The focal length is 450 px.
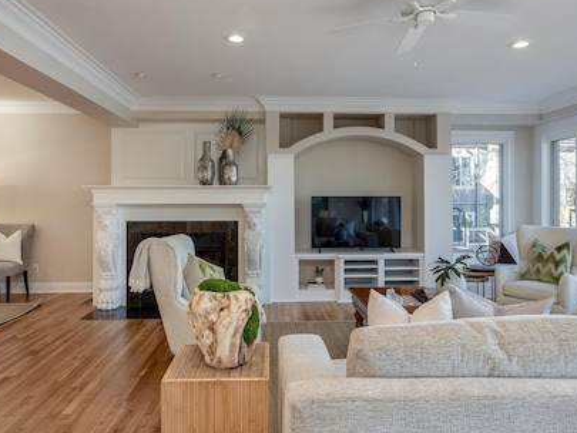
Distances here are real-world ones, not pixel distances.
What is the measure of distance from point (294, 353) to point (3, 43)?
2691 millimetres

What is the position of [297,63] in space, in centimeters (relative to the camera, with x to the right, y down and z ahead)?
(8, -138, 406)

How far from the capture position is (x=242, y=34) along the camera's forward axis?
3378mm

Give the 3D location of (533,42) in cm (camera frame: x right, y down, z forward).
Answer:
(196, -139, 353)

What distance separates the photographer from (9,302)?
5.38 meters

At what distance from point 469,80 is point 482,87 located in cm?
39

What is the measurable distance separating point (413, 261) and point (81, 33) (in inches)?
168

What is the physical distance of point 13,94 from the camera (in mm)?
5439

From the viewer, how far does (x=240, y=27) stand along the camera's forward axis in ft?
10.6

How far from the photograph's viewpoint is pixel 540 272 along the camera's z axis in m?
4.33

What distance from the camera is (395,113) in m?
5.54

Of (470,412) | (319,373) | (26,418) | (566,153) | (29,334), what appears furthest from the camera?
(566,153)

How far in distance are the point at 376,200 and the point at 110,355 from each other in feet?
11.6

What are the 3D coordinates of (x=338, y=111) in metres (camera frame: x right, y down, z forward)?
(0.61, -1.28, 5.48)

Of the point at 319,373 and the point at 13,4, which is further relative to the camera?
the point at 13,4

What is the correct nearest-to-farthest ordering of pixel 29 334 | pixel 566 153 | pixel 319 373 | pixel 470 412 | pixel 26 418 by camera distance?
pixel 470 412
pixel 319 373
pixel 26 418
pixel 29 334
pixel 566 153

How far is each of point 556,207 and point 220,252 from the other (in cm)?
440

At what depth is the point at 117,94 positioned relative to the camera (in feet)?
15.9

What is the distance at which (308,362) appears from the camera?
5.38ft

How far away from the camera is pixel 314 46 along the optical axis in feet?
11.9

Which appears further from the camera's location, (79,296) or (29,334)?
(79,296)

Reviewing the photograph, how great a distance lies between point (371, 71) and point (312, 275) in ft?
8.93
